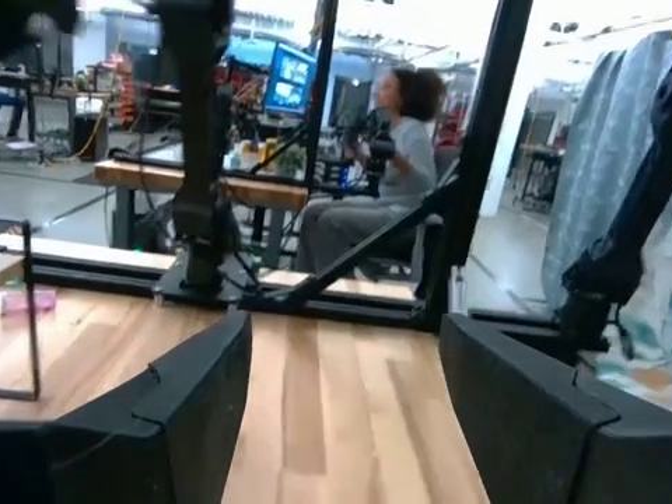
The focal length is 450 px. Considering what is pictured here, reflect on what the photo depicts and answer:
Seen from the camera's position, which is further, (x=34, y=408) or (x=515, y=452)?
(x=34, y=408)

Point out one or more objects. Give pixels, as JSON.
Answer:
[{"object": "seated person", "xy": [410, 174]}]

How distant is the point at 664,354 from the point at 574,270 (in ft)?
6.677

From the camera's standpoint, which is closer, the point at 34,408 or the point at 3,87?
the point at 34,408

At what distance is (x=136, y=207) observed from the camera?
1.696 metres

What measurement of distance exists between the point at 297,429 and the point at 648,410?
425 millimetres

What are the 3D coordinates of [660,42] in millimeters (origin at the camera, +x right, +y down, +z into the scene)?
(1625, -1052, 2346)

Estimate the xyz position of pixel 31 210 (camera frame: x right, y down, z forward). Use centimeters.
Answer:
(-221.5, -30.1, 316.5)

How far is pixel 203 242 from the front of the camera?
65.6 centimetres

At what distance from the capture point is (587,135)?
2.822 metres

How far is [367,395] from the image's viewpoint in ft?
1.721

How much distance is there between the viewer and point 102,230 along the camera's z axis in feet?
10.238

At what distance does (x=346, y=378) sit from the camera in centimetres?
55.2

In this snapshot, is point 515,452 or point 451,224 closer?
point 515,452

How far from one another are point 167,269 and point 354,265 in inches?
11.76

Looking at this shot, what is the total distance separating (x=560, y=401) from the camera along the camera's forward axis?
0.216ft

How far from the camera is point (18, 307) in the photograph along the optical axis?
0.571m

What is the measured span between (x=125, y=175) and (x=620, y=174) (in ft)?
8.163
